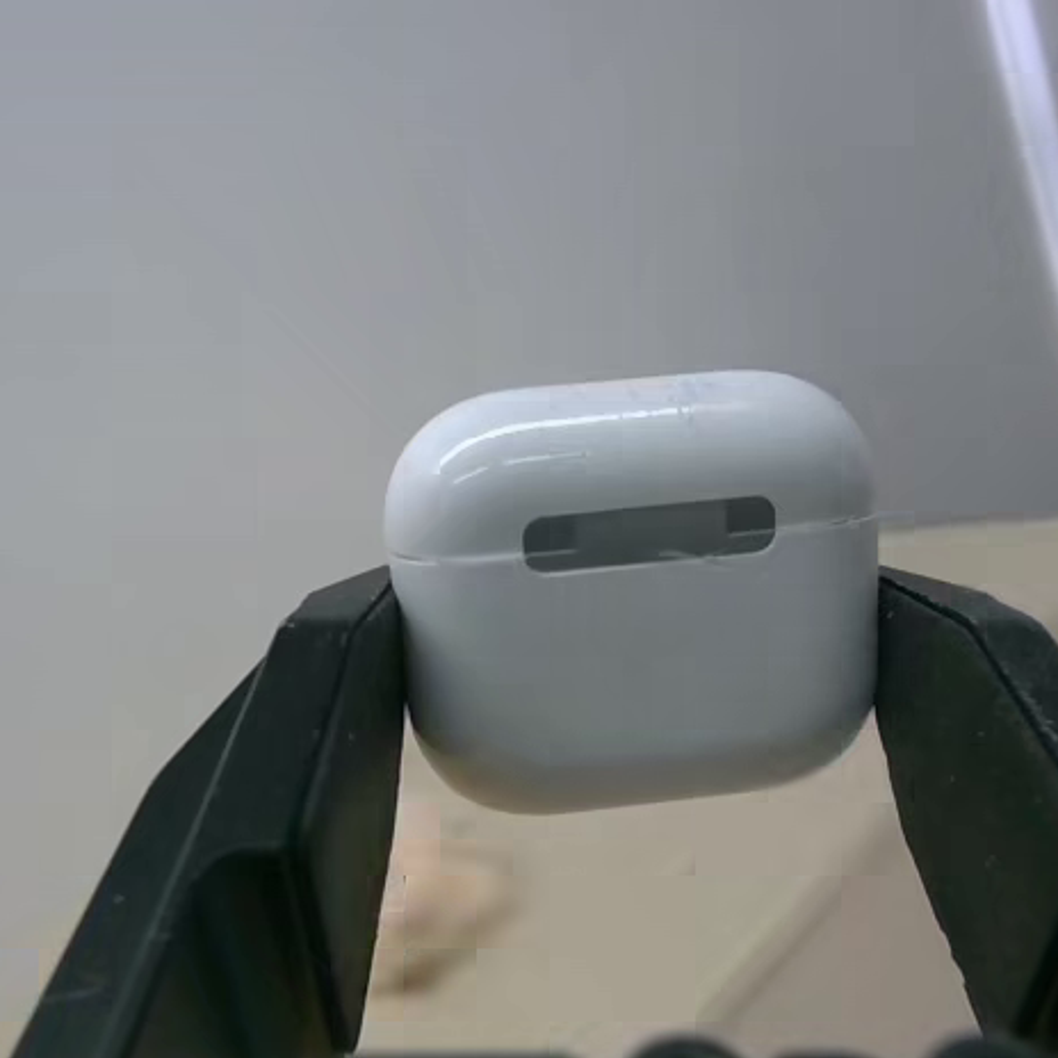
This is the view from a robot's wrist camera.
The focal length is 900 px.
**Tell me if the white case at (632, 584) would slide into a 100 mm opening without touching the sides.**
yes

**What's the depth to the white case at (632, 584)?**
8.6 cm

